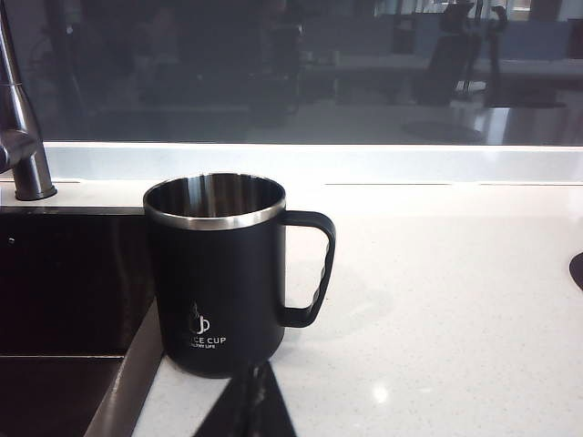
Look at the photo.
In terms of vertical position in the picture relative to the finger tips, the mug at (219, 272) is further up.
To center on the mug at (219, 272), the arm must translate left.
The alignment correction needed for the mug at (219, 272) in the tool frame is 1.4 inches left and 2.4 inches down.
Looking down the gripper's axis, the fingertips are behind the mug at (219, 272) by 4.4 inches.
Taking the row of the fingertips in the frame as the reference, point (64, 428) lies below it.
